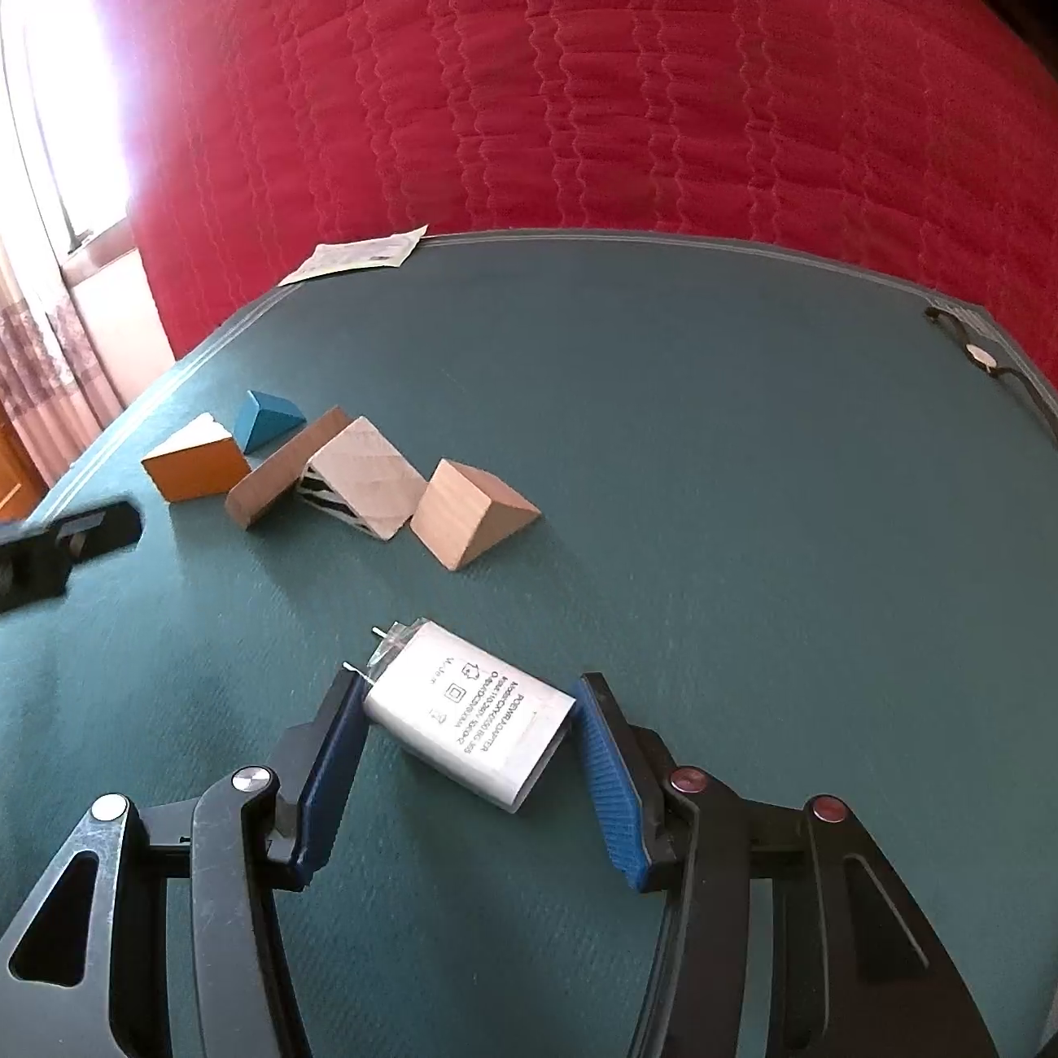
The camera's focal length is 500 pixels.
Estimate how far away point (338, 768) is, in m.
0.090
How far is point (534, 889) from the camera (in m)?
0.097
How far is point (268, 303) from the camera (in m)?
0.413
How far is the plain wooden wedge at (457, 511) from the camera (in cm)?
17.2
